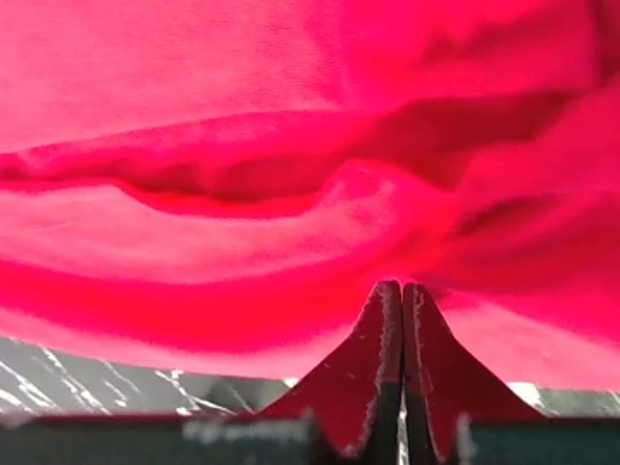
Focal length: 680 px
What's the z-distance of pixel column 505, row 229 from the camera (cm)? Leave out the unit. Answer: 13.7
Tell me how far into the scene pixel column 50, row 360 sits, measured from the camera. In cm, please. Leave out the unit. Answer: 39.7
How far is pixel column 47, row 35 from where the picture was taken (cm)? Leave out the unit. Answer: 18.1
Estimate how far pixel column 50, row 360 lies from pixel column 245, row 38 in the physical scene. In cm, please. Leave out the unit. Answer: 30.3
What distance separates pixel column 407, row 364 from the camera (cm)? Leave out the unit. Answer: 9.9
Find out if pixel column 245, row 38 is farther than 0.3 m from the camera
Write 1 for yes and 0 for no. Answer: 0
